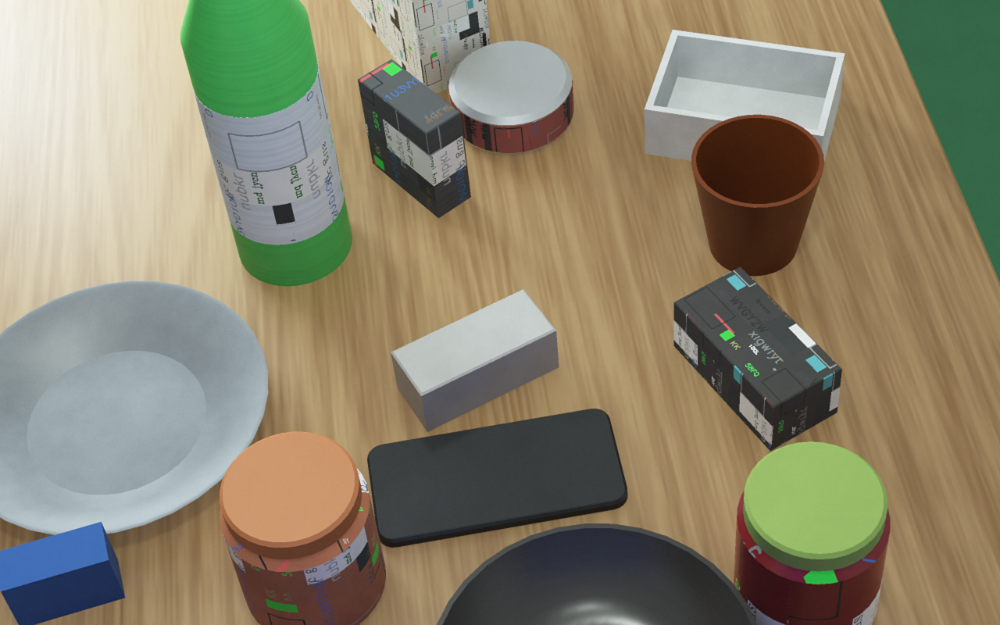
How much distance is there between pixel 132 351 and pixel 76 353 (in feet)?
0.116

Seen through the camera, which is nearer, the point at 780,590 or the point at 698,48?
the point at 780,590

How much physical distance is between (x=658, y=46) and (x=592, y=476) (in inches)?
15.15

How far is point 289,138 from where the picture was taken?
1066 mm

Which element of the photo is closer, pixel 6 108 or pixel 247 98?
pixel 247 98

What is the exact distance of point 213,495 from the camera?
3.463 ft

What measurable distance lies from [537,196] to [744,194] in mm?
139

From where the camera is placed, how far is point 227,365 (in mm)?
1103

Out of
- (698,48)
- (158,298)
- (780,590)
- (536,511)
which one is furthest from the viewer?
(698,48)

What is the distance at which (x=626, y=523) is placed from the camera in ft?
3.352

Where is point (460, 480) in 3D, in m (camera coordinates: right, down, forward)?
(-0.023, 0.098, 1.040)

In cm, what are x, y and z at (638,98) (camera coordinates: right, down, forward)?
(9.7, -15.0, 125.1)

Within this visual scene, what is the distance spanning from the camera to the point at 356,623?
0.982 m

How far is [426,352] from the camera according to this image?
1.066 meters

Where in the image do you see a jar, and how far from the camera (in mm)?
(812, 537), 890 mm

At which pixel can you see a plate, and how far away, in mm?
(123, 405), 1100 mm

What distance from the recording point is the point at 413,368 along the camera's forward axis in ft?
3.474

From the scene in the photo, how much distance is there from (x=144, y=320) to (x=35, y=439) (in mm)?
103

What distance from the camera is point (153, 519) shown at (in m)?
1.019
